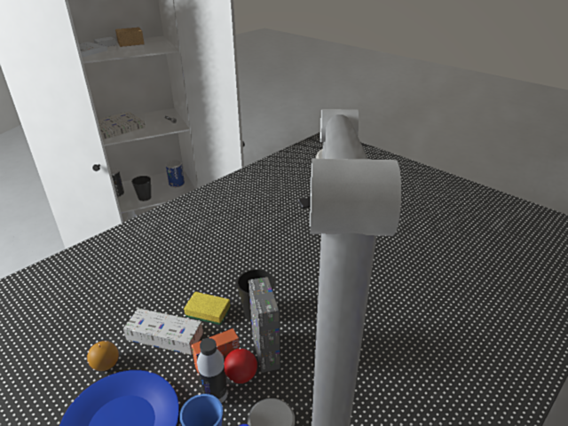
Input: Which is further into the scene, the ball at pixel column 240, row 366 or point column 303, row 247? Reply in plain English.
Output: That's point column 303, row 247.
Input: what is the distance from camera to the box at pixel column 163, row 330 minus the distance to the bottle at pixel column 212, row 370
In mm, please. Reply in plain English.
Output: By about 164 millimeters.
Input: Depth estimate for point column 107, row 417, please. In mm, please. Reply in plain English.
Output: Roughly 851 millimeters from the viewpoint.
Input: how far between the ball at pixel column 240, row 366 and the bottle at pixel column 212, row 370
In mm, please. Reply in plain English.
Output: About 77 millimeters, straight-line.
Input: Let me know the depth of point column 52, row 328. In mm, please. Reply in plain English.
Output: It's about 1039 millimeters away.
